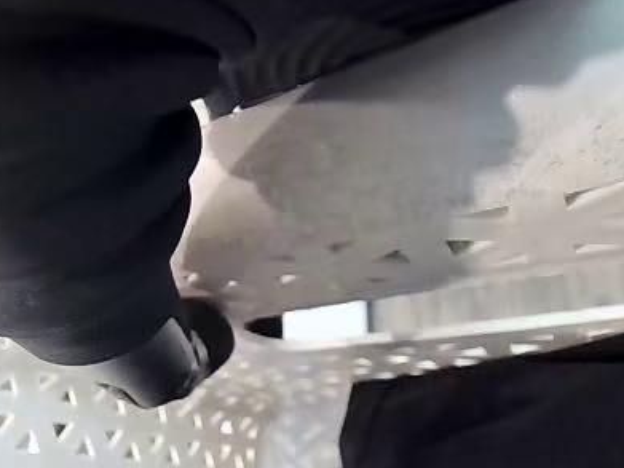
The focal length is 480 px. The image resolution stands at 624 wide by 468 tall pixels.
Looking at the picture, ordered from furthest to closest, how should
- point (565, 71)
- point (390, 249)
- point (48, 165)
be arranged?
1. point (390, 249)
2. point (565, 71)
3. point (48, 165)

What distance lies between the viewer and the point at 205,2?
5.0cm

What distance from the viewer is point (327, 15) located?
6.7cm

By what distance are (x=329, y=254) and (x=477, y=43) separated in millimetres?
48

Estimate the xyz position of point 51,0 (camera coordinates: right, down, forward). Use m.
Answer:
(-0.020, -0.017, 0.040)

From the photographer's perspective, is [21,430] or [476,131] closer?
[476,131]

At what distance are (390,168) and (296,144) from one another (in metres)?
0.02

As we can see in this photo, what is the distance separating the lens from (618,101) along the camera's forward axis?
73mm

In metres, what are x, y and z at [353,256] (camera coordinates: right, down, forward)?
(0.009, 0.005, 0.103)

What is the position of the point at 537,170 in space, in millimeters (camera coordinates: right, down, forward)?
(38, -11, 83)

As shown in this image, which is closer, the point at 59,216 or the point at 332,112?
the point at 59,216

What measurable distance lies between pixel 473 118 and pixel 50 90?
0.06 m

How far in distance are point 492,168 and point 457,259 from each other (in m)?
0.03

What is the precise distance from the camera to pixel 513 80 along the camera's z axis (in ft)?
0.24

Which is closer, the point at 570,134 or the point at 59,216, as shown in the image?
the point at 59,216

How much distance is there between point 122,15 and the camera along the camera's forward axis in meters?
0.04

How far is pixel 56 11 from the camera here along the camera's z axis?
41mm

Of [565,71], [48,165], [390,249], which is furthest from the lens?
[390,249]

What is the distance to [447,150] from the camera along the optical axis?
82mm

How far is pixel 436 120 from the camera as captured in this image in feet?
0.26

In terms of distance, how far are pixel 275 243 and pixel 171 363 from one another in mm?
32

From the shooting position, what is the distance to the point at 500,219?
0.09 m
